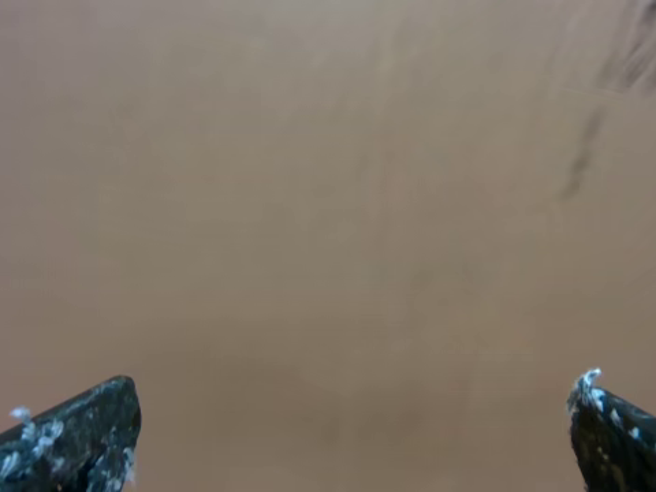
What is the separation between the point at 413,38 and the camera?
0.33 metres

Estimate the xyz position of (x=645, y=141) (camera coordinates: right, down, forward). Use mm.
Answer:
(291, -96, 383)

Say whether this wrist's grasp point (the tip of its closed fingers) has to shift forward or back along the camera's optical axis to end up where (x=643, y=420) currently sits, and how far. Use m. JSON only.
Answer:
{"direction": "back", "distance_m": 0.024}

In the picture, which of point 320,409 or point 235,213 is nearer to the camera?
point 235,213

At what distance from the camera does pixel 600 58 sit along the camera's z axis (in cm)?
34.6

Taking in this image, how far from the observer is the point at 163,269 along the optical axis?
39.5cm

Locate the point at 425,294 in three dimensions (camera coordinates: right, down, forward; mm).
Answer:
(97, 48, 434)

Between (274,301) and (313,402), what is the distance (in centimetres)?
13.8

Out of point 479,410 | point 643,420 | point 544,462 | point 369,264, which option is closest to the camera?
point 643,420

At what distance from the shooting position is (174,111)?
338mm

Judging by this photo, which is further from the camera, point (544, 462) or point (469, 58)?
point (544, 462)

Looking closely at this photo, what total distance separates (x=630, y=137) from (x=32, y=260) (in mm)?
527

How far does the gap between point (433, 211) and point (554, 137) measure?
0.402 feet

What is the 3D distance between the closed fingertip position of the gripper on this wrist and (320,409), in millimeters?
419

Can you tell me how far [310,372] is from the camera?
46.4 cm

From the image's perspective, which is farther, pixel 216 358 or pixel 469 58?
pixel 216 358

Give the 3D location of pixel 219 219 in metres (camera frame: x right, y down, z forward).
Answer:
(-0.090, -0.022, 0.379)

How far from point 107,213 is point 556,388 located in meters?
0.52

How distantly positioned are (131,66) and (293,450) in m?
0.42

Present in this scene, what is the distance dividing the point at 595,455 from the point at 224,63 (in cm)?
32.3

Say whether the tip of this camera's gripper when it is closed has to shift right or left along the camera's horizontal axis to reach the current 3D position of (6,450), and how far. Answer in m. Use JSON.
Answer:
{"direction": "left", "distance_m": 0.052}

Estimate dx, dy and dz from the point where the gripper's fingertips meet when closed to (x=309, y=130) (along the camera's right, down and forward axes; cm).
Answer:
(-2.0, -12.5, 25.8)

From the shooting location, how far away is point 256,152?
35.7cm

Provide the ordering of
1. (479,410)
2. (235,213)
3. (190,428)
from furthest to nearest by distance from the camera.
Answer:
(479,410)
(190,428)
(235,213)

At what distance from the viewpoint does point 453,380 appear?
491 mm

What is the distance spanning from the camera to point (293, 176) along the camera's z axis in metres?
0.37

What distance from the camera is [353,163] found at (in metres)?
0.37
